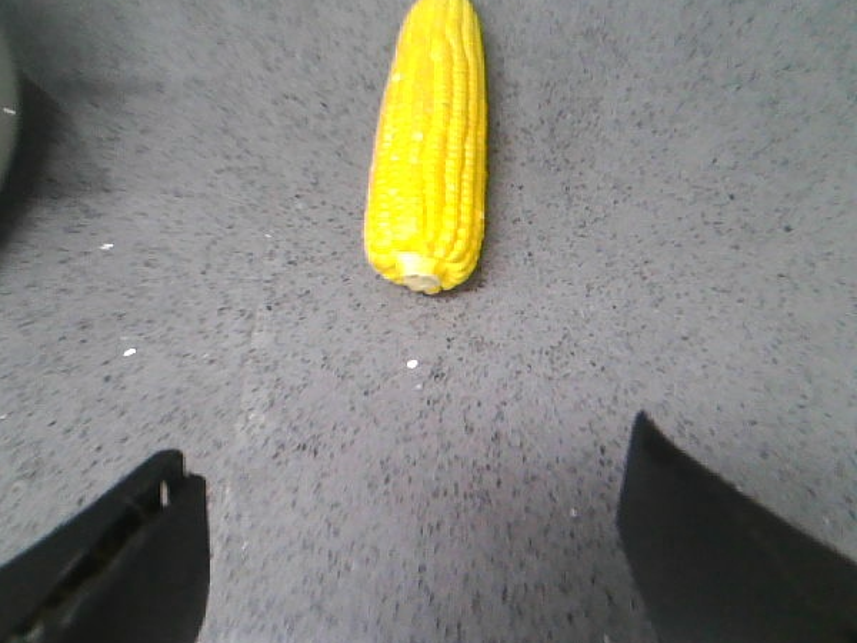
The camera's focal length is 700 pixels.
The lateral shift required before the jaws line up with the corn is 1.0 centimeters right.
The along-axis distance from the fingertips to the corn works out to 20.7 centimeters.
